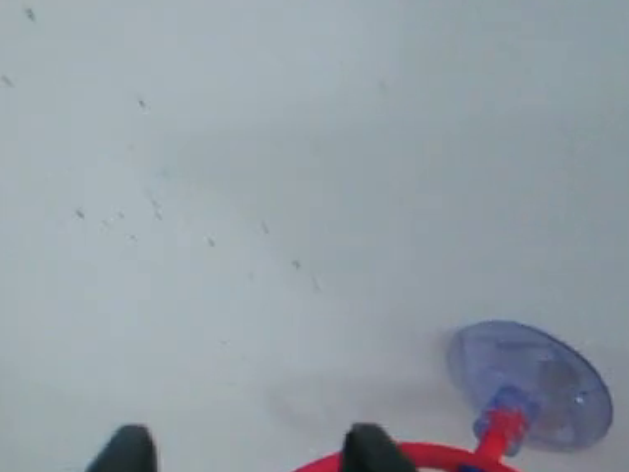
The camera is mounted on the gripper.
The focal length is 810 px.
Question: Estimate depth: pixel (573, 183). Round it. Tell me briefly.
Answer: I'd say 0.17 m.

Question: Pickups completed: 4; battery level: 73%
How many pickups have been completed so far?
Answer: So far, 4 pickups have been completed.

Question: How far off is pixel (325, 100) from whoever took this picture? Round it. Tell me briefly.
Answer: I'd estimate 0.19 m.

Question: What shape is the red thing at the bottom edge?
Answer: The part in view is curved like an arc, with a short piece sticking out from it.

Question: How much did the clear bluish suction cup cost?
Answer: Can't tell from the photo.

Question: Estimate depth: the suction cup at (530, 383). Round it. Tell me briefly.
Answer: It's 0.20 m away.

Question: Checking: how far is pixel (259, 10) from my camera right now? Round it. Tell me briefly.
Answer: The camera is 0.19 m from pixel (259, 10).

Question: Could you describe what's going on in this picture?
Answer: A pale, plain surface with scattered dark specks fills most of the view. Near the bottom right is a translucent bluish disc attached to something red, and two blurry dark gripper tips poke in from the bottom edge.

